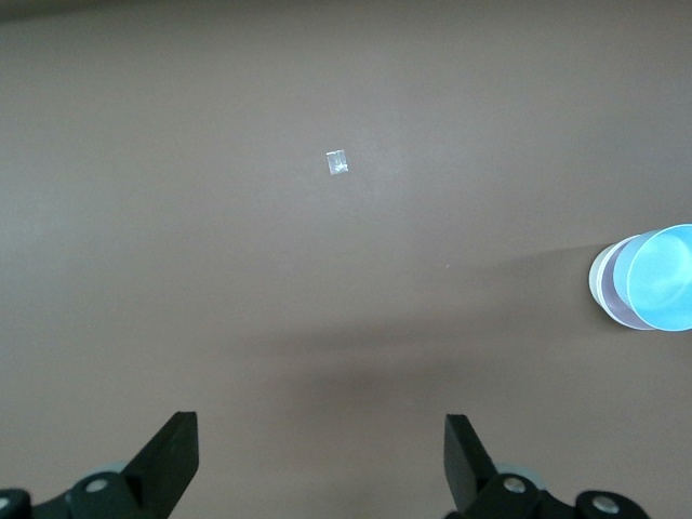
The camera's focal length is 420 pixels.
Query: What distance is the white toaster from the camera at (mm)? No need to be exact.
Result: I don't see any white toaster in this image.
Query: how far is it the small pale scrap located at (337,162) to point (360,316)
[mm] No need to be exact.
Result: approximately 213 millimetres
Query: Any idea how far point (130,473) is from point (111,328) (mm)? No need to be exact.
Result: approximately 572 millimetres
